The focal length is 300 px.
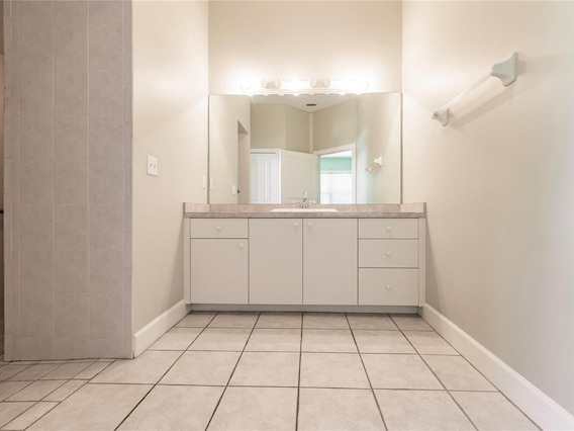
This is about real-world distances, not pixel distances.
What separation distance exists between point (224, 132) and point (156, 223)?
1.22 m

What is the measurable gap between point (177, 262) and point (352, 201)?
4.85ft

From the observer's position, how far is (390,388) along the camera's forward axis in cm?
125

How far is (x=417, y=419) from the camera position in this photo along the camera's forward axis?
1.05m

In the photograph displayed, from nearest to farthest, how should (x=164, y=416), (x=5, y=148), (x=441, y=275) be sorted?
(x=164, y=416)
(x=5, y=148)
(x=441, y=275)

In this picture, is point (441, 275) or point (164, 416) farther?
point (441, 275)

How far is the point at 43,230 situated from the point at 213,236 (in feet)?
3.21

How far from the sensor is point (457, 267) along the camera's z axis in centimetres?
162

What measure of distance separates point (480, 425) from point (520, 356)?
30cm

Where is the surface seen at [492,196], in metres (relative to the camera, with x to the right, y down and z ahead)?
(0.89, -0.08, 1.28)

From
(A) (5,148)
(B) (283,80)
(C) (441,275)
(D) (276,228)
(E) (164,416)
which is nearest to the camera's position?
(E) (164,416)

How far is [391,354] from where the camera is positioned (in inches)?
61.4

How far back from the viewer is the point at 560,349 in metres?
0.92

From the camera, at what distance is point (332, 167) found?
2668 mm

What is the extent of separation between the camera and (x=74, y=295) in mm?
1544

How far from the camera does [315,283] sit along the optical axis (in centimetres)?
222

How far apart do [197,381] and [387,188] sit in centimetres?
197

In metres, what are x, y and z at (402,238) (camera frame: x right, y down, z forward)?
(0.84, 0.16, 2.15)

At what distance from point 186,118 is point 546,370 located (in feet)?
7.77

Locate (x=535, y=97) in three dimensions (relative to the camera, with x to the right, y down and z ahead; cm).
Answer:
(88, -42, 103)

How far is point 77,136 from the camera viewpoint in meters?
1.54

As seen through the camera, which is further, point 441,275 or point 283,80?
point 283,80

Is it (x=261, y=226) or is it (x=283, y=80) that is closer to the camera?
(x=261, y=226)
